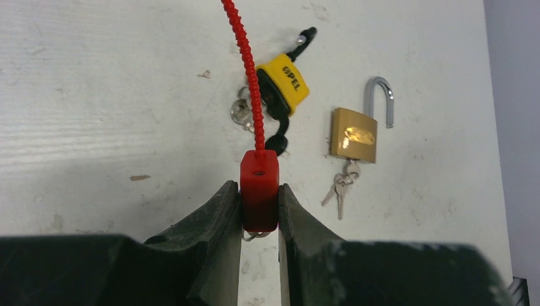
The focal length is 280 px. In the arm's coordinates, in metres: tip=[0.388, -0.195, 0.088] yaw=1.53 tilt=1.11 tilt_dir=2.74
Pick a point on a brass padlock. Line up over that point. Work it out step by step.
Brass padlock: at (353, 145)
Where the gripper would land: (204, 186)
Offset right in the picture ~ 0.155 m
Offset up in the picture ~ 0.045 m
Picture right, in the arm's axes = (cos(yaw), sin(yaw)) = (cos(1.53), sin(1.53)) = (0.041, 0.999)
Picture up, in the arm's axes = (-sin(yaw), cos(yaw)) = (-0.999, 0.041)
Move = offset right * picture right + offset up * picture up = 0.155 * (0.041, 0.999) + 0.045 * (-0.999, 0.041) = (-0.039, 0.157) m
Goal = tip + move = (0.388, -0.195) + (-0.039, 0.157) = (0.349, -0.038) m
Distance to move = sqrt((-0.039)**2 + 0.157**2) = 0.162 m
Lined up to begin with (within 0.02 m)? 0.162 >= 0.02, so no
